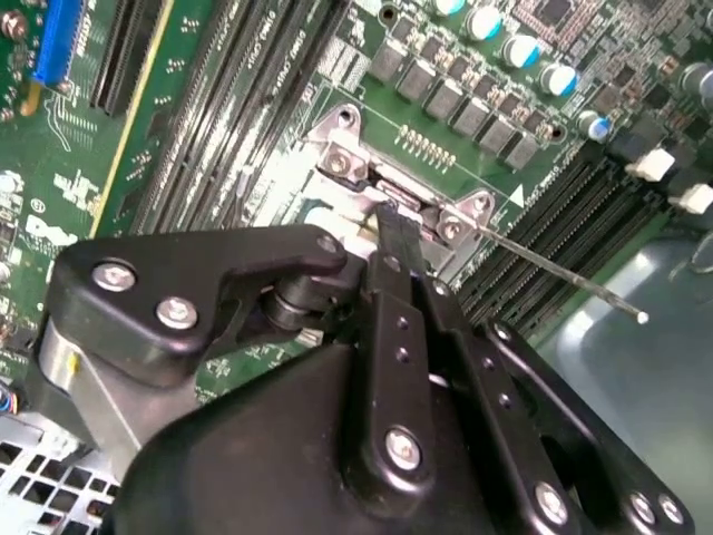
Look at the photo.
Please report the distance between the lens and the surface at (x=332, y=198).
15.2 centimetres
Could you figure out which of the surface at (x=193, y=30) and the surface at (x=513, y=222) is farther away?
the surface at (x=513, y=222)
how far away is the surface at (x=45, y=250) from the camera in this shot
17.4 centimetres
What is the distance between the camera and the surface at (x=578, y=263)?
16.6 centimetres
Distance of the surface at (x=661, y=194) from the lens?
14.0 centimetres
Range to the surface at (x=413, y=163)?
15.1 centimetres
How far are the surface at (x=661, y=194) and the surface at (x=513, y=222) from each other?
4.6 centimetres
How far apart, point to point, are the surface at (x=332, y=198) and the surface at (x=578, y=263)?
9.6 centimetres
